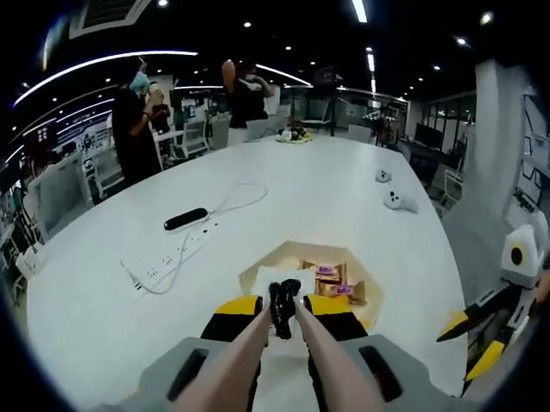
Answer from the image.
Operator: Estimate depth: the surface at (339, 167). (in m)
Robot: 0.792 m
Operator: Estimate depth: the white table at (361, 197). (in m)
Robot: 0.547 m
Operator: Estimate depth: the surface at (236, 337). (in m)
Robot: 0.061 m
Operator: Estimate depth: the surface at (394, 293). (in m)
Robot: 0.246 m
